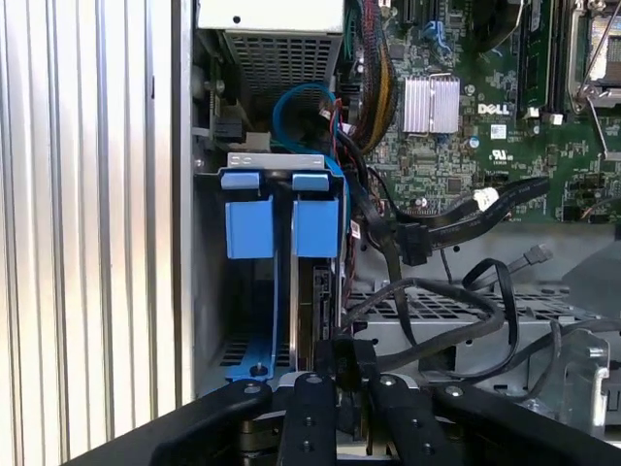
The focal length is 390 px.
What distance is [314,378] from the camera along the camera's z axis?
0.12 meters

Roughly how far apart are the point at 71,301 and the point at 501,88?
1.330 feet

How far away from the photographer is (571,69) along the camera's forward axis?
30.8cm

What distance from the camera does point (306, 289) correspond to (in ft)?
0.61

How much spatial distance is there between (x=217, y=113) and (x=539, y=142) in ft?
0.87

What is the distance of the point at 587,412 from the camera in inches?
7.40

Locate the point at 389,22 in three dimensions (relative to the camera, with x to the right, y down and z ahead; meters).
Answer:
(0.062, -0.170, 0.301)

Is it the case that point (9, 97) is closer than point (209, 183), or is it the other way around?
point (209, 183)

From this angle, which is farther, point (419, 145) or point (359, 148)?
point (419, 145)

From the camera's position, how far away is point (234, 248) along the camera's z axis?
6.91 inches

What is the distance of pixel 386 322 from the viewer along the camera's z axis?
24.1 cm

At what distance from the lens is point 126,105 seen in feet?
1.06

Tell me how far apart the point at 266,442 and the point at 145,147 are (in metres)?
0.29

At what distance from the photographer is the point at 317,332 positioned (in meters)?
0.19

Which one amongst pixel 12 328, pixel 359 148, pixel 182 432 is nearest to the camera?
pixel 182 432

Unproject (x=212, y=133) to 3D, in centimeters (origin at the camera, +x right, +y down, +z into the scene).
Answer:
(-4.8, -5.0, 18.4)

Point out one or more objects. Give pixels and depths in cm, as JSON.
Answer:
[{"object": "heatsink", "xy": [431, 105], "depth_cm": 30.2}, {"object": "motherboard", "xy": [437, 166], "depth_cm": 31.2}]

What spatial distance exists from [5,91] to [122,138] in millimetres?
102
